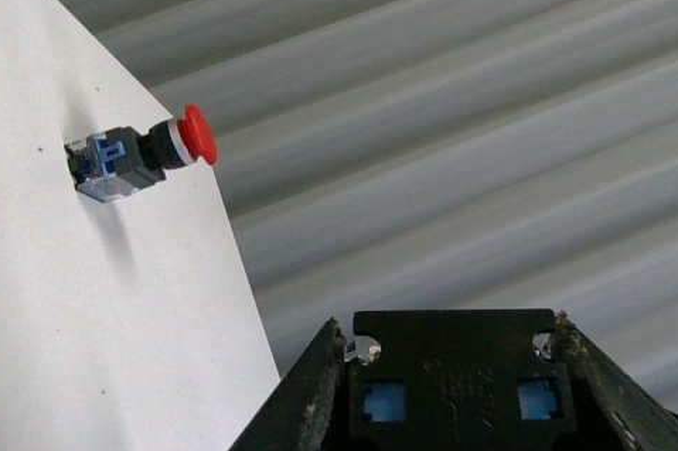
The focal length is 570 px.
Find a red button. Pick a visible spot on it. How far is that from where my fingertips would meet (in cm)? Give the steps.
Where the fingertips would meet: pixel (441, 343), depth ≈ 10.2 cm
Red button: pixel (196, 130), depth ≈ 32.8 cm
Forward = object depth − fingertip depth = 32.8 − 10.2 = 22.6 cm
Right of the fingertips ≈ -12.3 cm
Down from the fingertips ≈ -7.6 cm
Straight-line distance = √(forward² + right² + down²) = √(22.6² + (-12.3)² + (-7.6)²) = 26.8 cm
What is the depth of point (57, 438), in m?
0.230
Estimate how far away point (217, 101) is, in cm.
92.9
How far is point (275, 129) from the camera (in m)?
0.924
